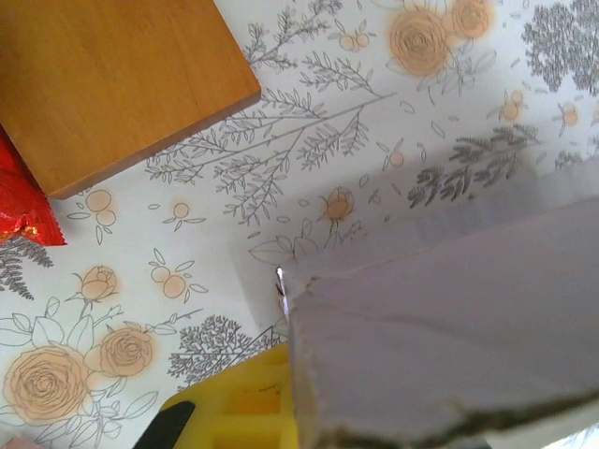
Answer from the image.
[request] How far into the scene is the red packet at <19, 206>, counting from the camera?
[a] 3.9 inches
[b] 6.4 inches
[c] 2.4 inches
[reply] [b] 6.4 inches
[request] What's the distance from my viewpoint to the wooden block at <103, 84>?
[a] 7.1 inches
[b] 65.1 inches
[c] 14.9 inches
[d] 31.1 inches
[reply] [a] 7.1 inches
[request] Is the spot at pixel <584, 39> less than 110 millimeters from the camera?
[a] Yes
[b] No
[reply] [b] No
